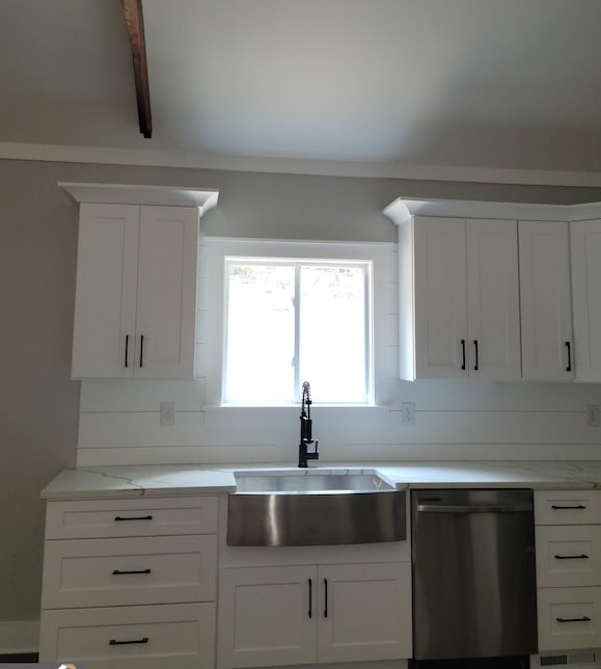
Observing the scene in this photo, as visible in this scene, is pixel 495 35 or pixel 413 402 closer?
pixel 495 35

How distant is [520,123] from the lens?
288 cm

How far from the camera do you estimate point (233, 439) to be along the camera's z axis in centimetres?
287

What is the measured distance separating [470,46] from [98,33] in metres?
1.85

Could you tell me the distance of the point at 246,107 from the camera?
107 inches

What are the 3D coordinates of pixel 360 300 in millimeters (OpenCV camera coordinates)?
(381, -214, 3116)

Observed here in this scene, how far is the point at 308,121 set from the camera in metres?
2.81

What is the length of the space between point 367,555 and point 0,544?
1.95 m

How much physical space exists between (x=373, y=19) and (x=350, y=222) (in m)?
1.08

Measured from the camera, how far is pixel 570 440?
3066 mm

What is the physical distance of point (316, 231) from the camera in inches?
119

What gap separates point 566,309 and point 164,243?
7.47 feet

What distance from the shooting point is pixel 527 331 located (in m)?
2.79

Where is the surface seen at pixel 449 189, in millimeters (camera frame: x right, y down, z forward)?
(949, -920, 3115)

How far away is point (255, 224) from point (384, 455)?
5.20ft

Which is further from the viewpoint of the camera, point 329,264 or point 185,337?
point 329,264

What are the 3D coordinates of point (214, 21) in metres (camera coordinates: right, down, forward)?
(-0.41, -1.50, 2.36)

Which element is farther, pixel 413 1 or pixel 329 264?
pixel 329 264

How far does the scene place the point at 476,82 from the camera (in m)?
2.65

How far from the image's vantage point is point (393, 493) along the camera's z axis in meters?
2.35

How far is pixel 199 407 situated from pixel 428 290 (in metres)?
1.46
